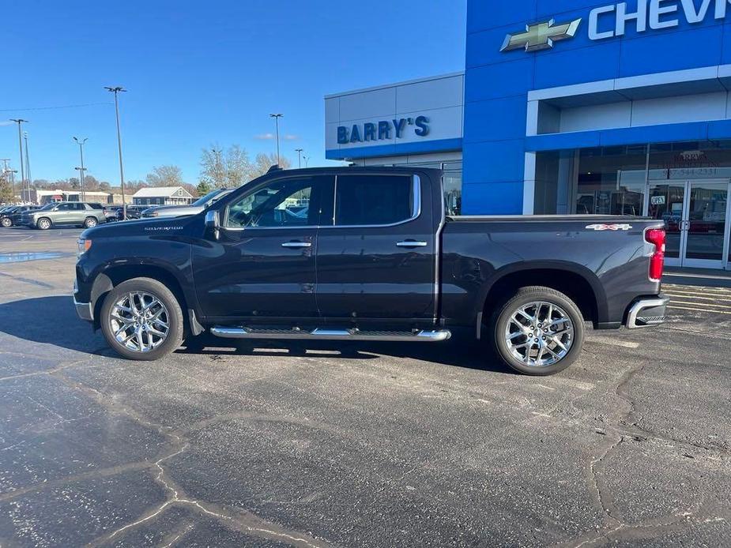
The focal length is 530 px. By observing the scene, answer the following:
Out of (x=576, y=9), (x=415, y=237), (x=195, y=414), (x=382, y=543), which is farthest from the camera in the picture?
(x=576, y=9)

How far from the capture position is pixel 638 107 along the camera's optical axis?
13047mm

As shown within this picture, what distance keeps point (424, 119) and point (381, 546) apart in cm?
1732

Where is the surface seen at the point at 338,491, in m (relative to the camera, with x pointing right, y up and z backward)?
(-0.16, -1.29, -3.15)

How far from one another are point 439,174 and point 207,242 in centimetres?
245

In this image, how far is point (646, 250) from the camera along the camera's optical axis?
16.4 feet

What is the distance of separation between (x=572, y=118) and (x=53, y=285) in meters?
13.0

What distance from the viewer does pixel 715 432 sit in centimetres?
391

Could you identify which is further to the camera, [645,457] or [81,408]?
[81,408]

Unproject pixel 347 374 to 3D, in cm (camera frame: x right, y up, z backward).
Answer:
(-18, -99, -521)

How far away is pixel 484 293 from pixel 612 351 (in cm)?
198

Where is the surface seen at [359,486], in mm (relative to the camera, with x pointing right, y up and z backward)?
(-38, -1276, -3207)

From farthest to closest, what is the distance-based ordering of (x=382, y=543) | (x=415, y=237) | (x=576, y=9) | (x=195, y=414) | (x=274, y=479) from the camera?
(x=576, y=9) > (x=415, y=237) > (x=195, y=414) > (x=274, y=479) > (x=382, y=543)

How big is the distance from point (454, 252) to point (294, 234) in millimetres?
1580

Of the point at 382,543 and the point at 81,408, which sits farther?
the point at 81,408

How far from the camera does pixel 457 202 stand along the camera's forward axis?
19.0 meters

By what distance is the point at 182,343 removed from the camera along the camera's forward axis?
20.8 feet

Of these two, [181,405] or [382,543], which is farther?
[181,405]

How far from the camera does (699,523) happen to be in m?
2.81

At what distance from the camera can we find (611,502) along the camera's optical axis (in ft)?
9.89

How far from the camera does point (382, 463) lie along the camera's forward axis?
3477 mm

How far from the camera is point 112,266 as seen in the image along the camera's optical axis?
218 inches

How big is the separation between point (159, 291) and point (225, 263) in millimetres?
780
